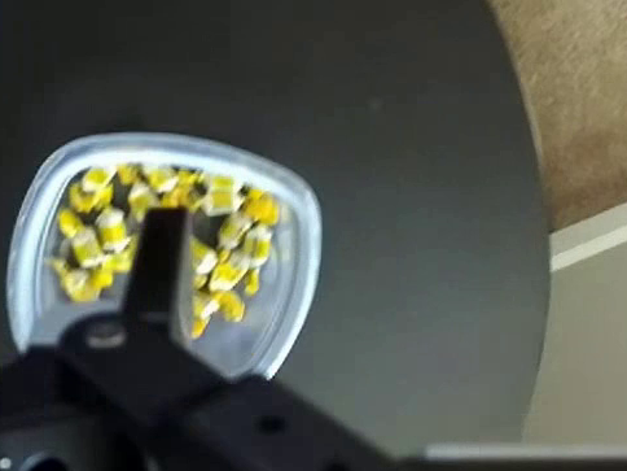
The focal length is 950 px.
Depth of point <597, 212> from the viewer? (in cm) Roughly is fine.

~143 cm

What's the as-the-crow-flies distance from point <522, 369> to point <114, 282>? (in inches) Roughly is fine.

~11 in

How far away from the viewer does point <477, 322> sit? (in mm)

~647 mm

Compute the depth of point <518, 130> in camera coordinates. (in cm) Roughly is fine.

~58 cm

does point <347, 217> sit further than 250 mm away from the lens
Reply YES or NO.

YES

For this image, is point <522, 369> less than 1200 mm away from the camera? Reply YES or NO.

YES

